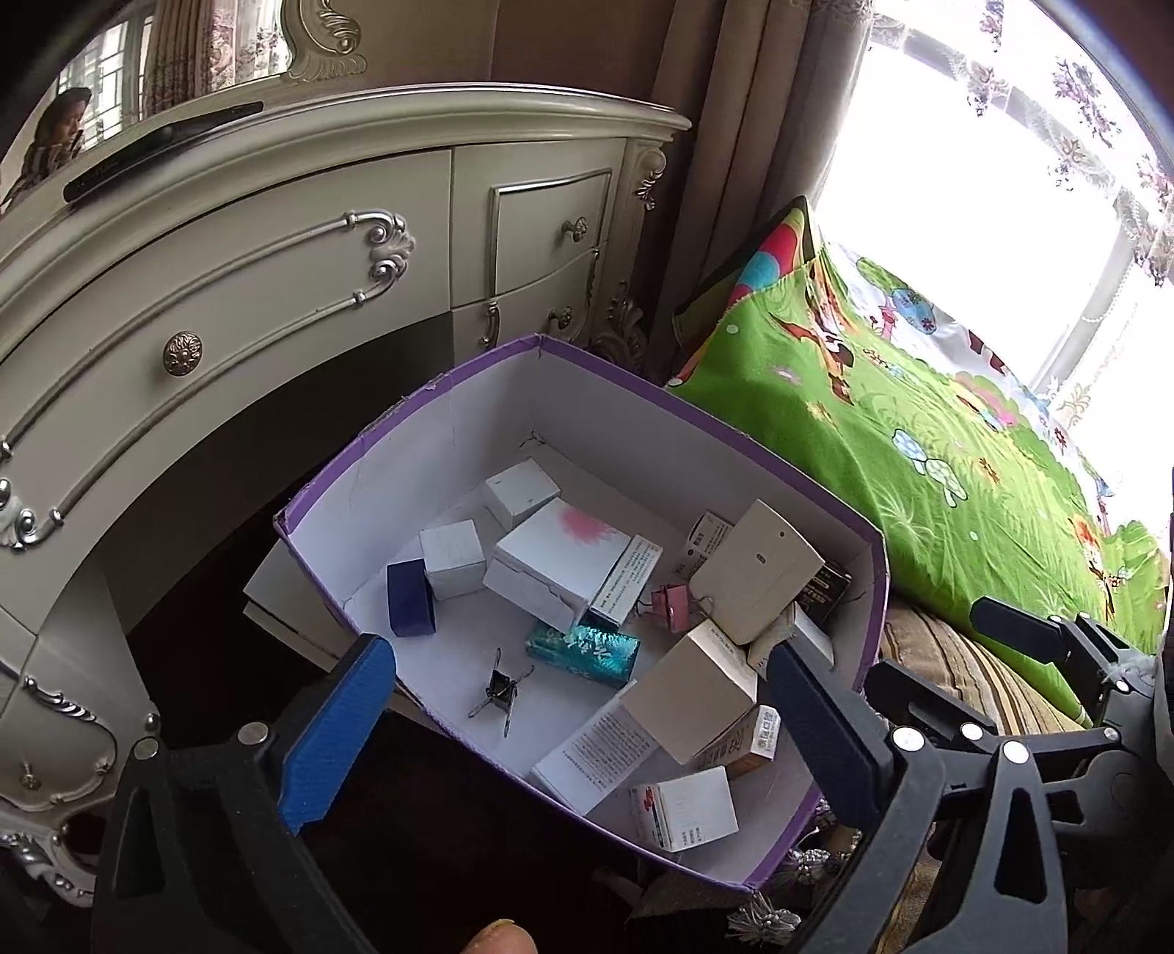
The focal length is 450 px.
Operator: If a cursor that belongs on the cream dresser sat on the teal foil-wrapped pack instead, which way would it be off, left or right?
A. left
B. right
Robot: B
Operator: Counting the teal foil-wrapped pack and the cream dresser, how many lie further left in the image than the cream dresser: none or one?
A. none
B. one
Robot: A
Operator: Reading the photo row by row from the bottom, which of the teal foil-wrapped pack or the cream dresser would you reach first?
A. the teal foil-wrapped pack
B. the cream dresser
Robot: A
